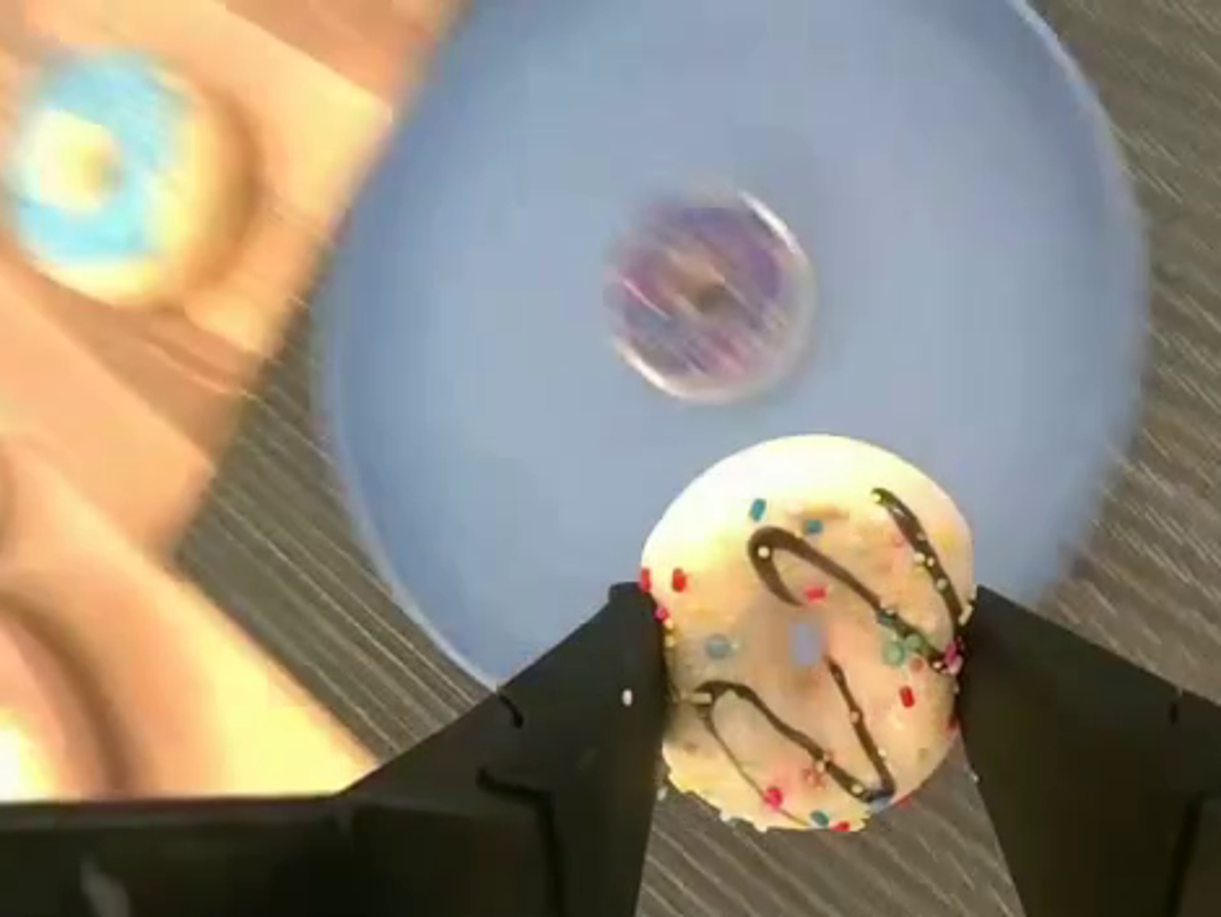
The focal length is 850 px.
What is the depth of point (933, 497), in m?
0.10
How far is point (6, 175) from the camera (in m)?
0.32
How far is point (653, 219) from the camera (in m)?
0.21
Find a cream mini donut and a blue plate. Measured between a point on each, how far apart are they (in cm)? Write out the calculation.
Cream mini donut: at (809, 549), depth ≈ 9.7 cm
Blue plate: at (900, 118), depth ≈ 19.6 cm
Difference across the image ≈ 9.7 cm
Depth difference = 19.6 - 9.7 = 9.9 cm
Straight-line distance = √(difference across the image² + depth difference²) = √(9.7² + 9.9²) = 13.9 cm
